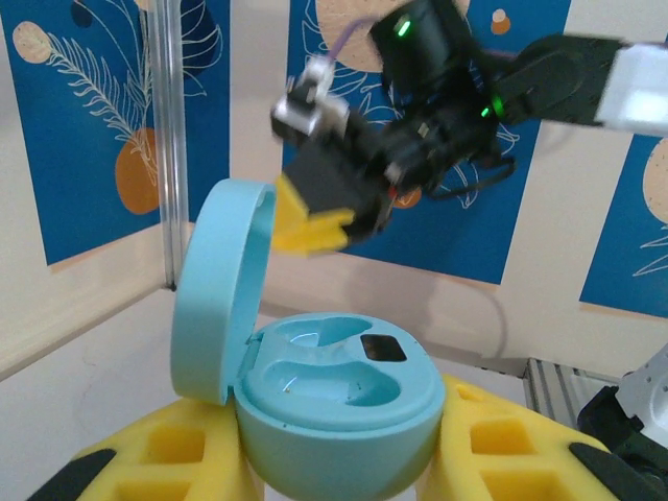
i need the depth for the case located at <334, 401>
From the lens, the case located at <334, 401> is about 0.065 m away.

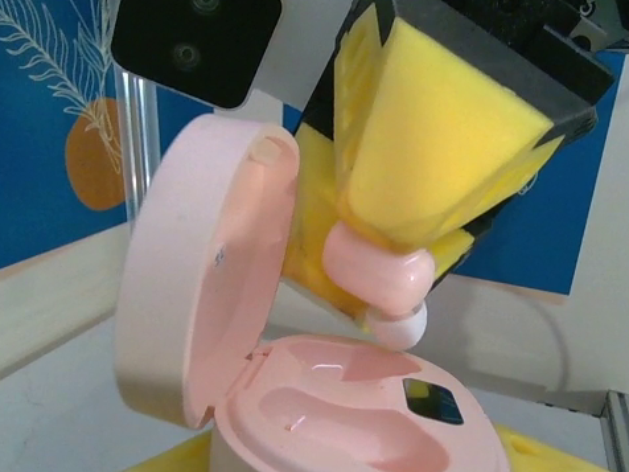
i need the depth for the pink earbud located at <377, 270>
From the lens, the pink earbud located at <377, 270> is about 0.086 m away.

